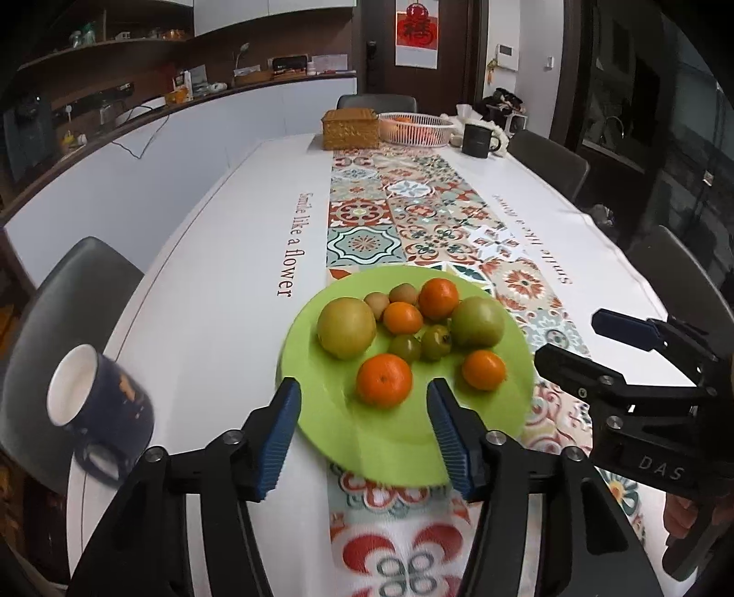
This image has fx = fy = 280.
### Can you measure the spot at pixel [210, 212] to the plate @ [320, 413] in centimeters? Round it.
45

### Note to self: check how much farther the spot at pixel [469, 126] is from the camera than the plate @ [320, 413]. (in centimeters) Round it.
45

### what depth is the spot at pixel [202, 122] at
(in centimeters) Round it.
110

